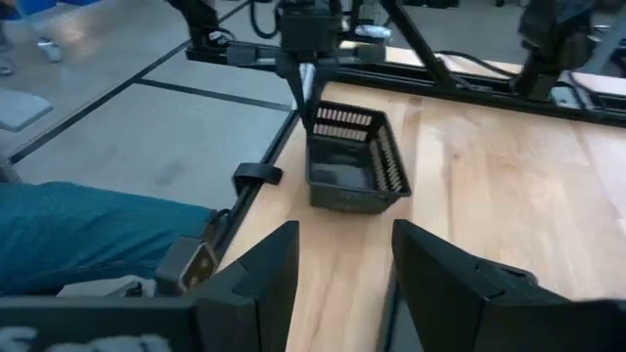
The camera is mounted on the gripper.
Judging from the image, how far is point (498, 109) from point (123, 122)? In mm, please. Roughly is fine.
It comes to 1919 millimetres.
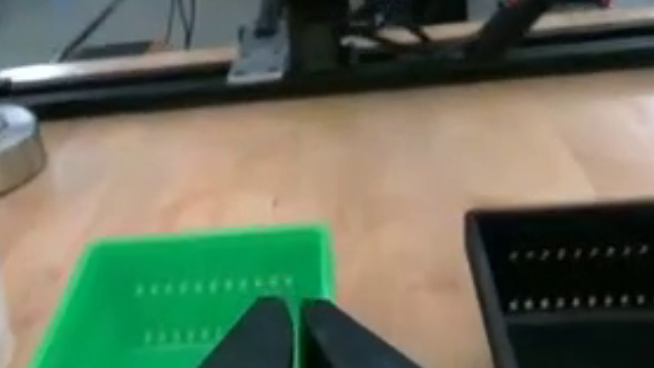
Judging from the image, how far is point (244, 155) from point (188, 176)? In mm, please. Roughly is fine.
It comes to 50 millimetres.
